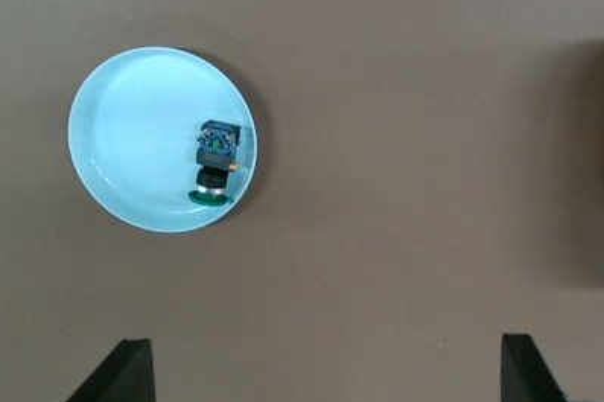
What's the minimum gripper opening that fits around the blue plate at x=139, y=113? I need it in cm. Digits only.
18.3
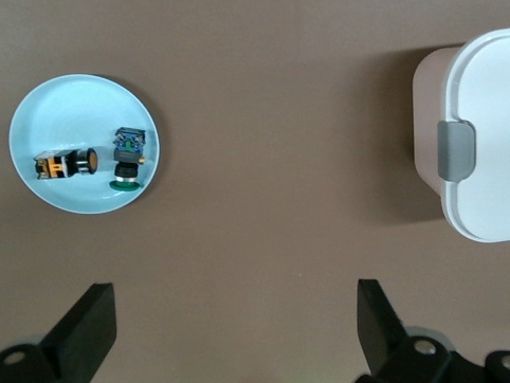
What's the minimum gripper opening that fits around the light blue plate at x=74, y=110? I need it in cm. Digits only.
18.3
